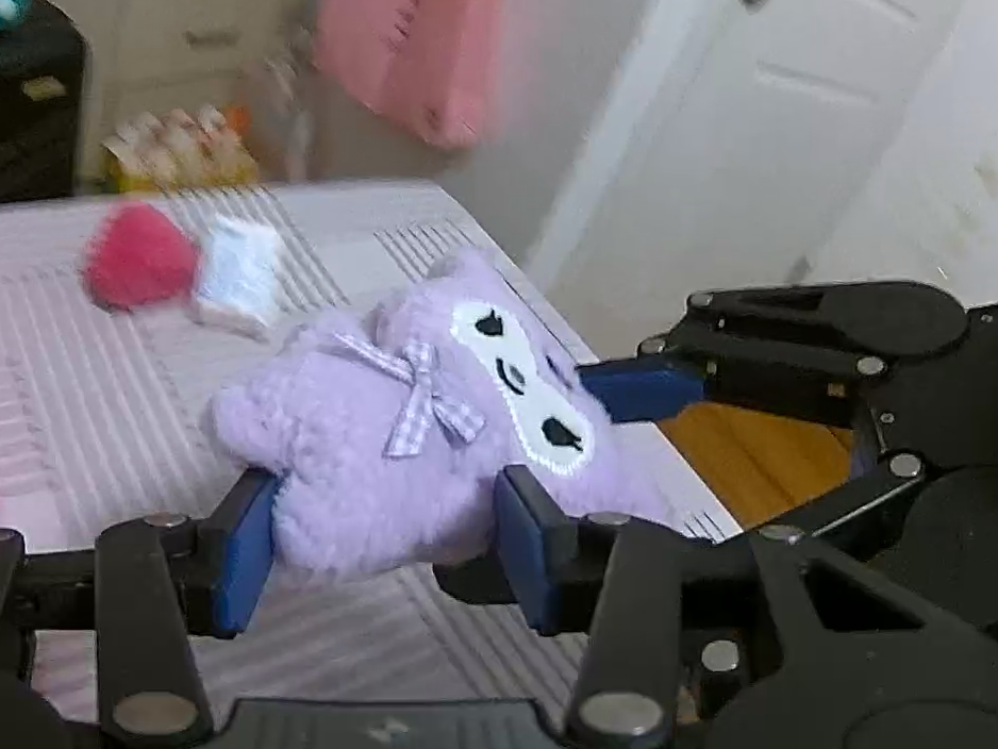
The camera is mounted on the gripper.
| true width of the pink pompom near (139, 259) | 5.8cm. |
| nearer of the purple plush and the pink pompom near (139, 259) | The purple plush. |
| Euclidean the pink pompom near (139, 259)–the purple plush near (387, 427) | 28.0cm. |
